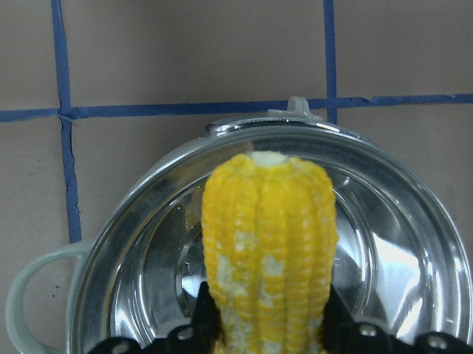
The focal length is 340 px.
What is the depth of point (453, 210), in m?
0.357
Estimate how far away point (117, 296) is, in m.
0.197
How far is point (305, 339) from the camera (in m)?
0.144
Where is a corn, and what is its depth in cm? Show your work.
Location: (270, 237)
Edge pixels: (204, 253), (334, 251)
Span in the image = √((334 − 204)² + (253 − 251)²) = 130 px
Physical span ≈ 5.4 cm
Depth = focal length × physical span ÷ span in the image = 340 × 5.4 ÷ 130 = 14.1 cm
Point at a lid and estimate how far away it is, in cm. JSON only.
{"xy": [401, 271], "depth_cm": 24.2}
